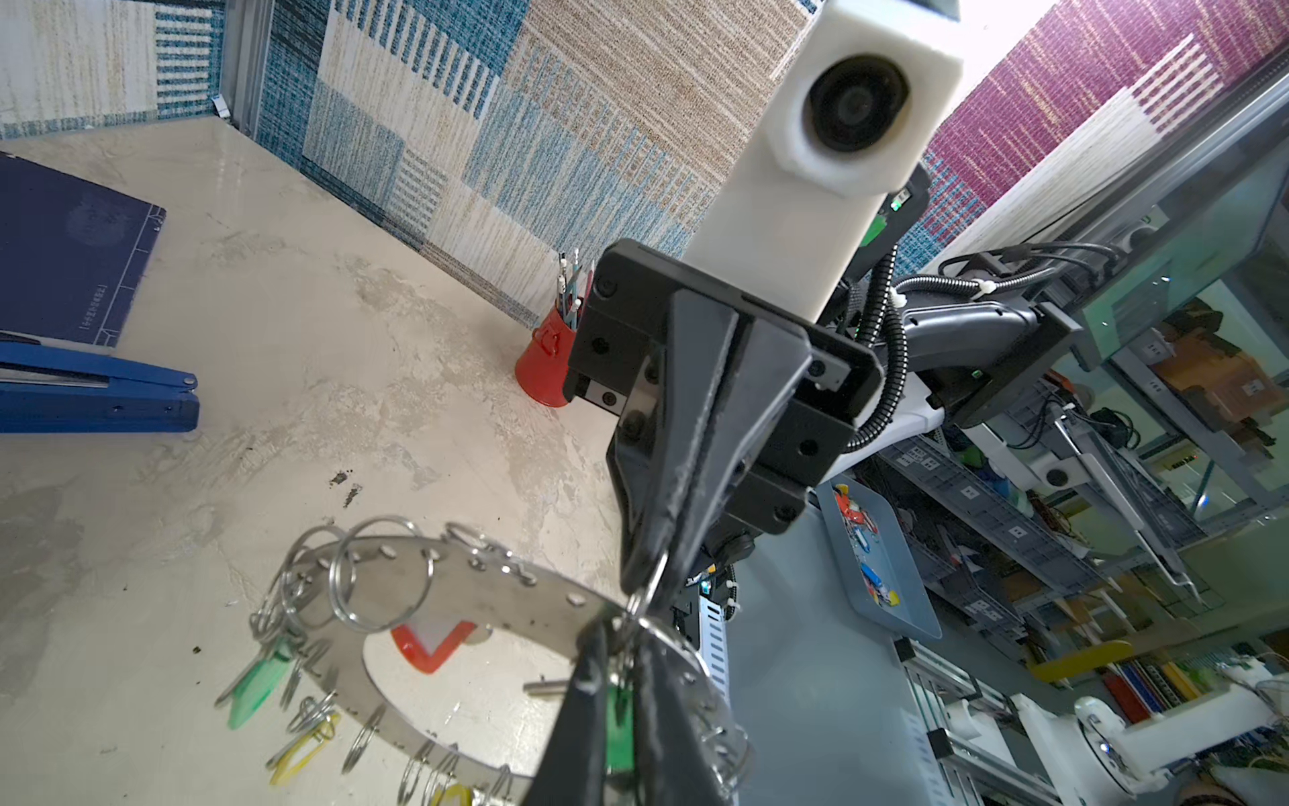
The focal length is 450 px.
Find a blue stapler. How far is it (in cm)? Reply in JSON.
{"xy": [99, 404], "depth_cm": 31.1}
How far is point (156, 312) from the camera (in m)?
0.39
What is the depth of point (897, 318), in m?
0.28
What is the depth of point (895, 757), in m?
0.58
